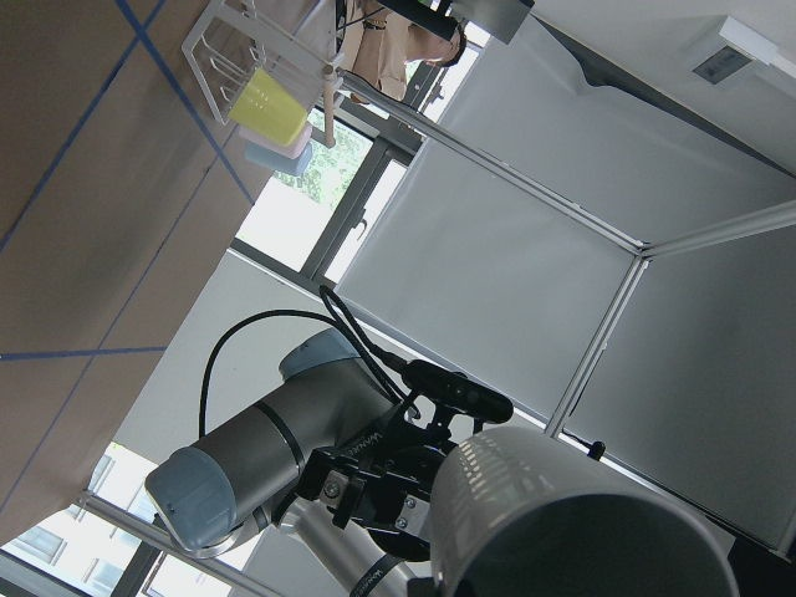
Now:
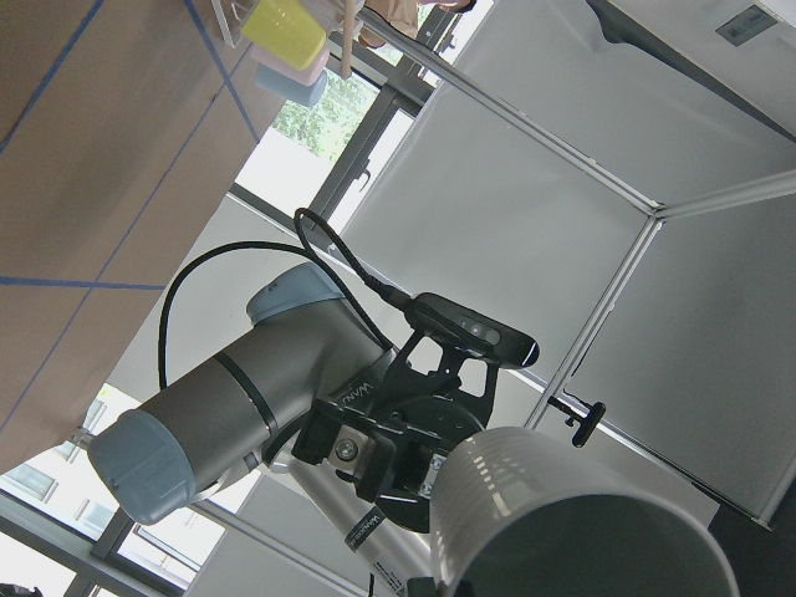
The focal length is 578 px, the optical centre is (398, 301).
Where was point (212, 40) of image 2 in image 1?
[203, 120]
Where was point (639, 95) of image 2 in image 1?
[624, 134]
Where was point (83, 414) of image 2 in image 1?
[89, 477]
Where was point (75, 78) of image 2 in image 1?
[74, 169]
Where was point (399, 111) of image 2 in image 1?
[393, 161]
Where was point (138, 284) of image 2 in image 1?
[140, 347]
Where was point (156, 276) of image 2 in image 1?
[157, 338]
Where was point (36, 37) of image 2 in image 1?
[38, 139]
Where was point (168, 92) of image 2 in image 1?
[163, 170]
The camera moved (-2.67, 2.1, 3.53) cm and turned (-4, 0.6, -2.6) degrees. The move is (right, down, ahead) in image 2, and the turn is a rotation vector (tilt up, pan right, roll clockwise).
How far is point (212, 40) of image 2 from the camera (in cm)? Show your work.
Match in image 1: (203, 120)
Lens distortion: small
Corrected for the turn = (203, 120) rotated by (4, -0.6, 2.6) degrees = (201, 65)
Disparity in y = 65 - 40 = 25 px
Pixels from centre = 65 - 301 = -236 px
Depth = (focal length * move down - pixels from centre * move ahead) / disparity = (578 * 2.1 - (-236) * 3.53) / 25 = (1213.8 - (-833.08)) / 25 = 2046.88 / 25 = 81.9 cm
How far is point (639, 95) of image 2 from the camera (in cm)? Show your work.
Match in image 1: (624, 134)
Lens distortion: small
Corrected for the turn = (624, 134) rotated by (4, -0.6, 2.6) degrees = (630, 101)
Disparity in x = 630 - 639 = -9 px, too small to triangulate
Depth by eye: about 287.1 cm
